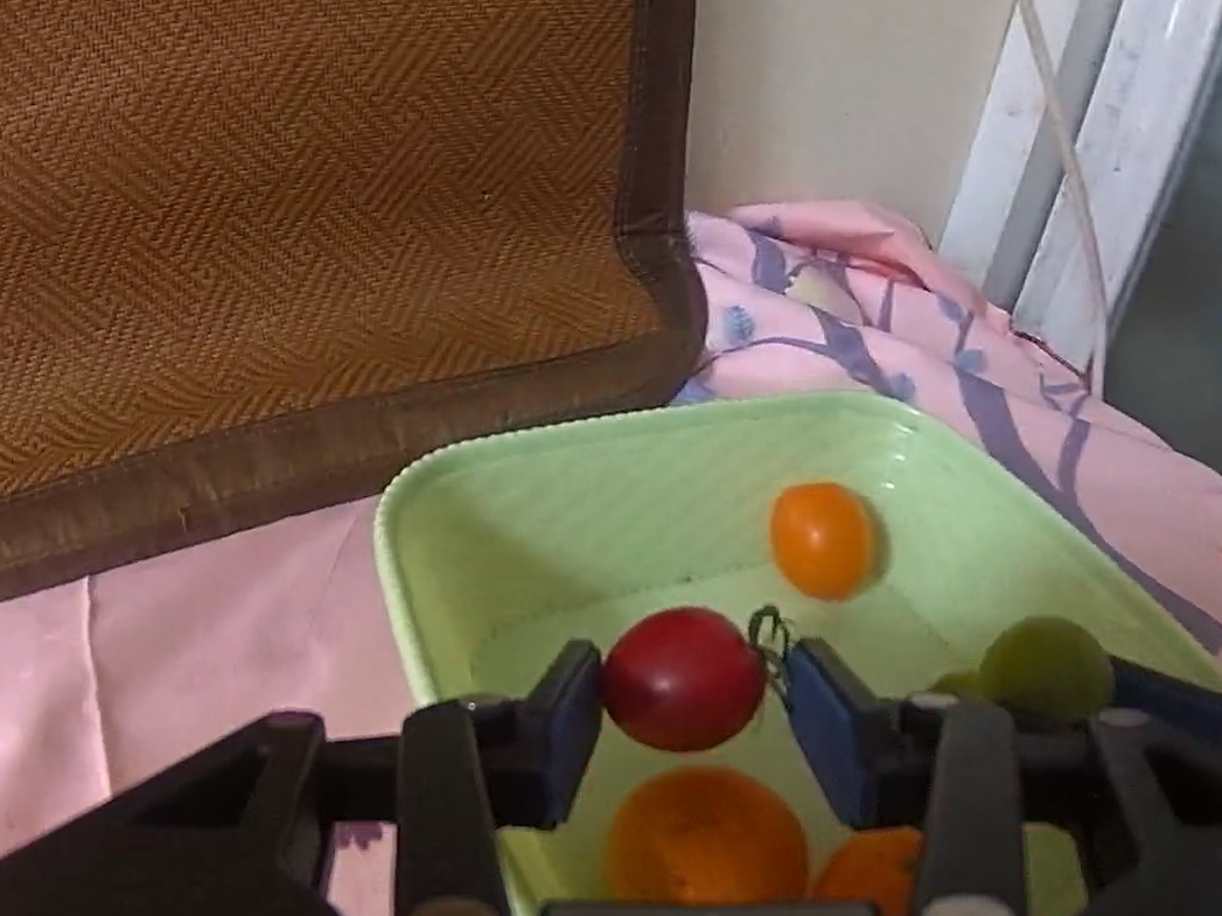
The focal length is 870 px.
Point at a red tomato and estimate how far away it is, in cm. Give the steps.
Pixel: (685, 679)
Opposite edges: (630, 734), (736, 627)
Size in the image = sqrt((736 - 630)^2 + (734 - 627)^2) = 151 px
Physical size: about 2.5 cm
Distance from the camera = focal length * physical size / size in the image = 870 * 2.5 / 151 = 14.4 cm
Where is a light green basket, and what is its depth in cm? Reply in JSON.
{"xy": [523, 543], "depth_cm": 22.5}
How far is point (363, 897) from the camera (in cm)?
15.6
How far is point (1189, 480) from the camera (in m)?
0.369
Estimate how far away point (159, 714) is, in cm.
17.8
